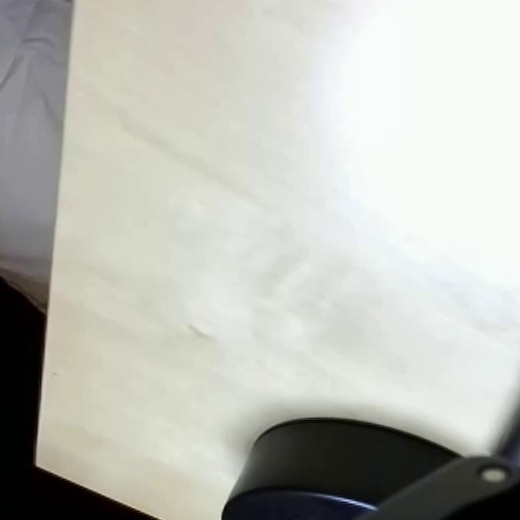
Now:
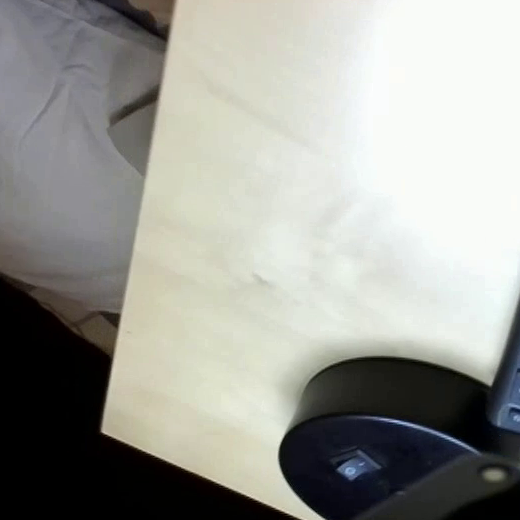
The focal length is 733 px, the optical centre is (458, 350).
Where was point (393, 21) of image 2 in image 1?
[345, 59]
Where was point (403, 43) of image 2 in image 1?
[358, 86]
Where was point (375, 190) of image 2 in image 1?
[328, 249]
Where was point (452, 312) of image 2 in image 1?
[420, 381]
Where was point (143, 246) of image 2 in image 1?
[62, 288]
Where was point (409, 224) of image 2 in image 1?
[369, 288]
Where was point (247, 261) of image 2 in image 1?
[182, 312]
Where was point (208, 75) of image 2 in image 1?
[120, 108]
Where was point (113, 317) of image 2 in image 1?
hidden
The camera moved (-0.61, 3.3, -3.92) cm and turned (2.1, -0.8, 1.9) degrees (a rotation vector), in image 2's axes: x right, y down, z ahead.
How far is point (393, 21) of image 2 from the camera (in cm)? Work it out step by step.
In image 1: (345, 59)
Lens distortion: small
With the camera's turn undone = (345, 59) rotated by (-2.1, 0.8, -1.9) degrees = (348, 94)
Shift in y = 94 - 21 = 73 px
Pixels from centre = 94 - 350 = -256 px
Depth = (focal length × move down - pixels from centre × move ahead) / shift = (733 × 3.3 - (-256) × (-3.92)) / 73 = (2418.9 - 1003.52) / 73 = 1415.38 / 73 = 19.4 cm
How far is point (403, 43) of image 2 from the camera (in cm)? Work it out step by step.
In image 1: (358, 86)
Lens distortion: small
With the camera's turn undone = (358, 86) rotated by (-2.1, 0.8, -1.9) degrees = (361, 120)
Shift in y = 120 - 43 = 77 px
Pixels from centre = 120 - 350 = -230 px
Depth = (focal length × move down - pixels from centre × move ahead) / shift = (733 × 3.3 - (-230) × (-3.92)) / 77 = (2418.9 - 901.6) / 77 = 1517.3 / 77 = 19.7 cm
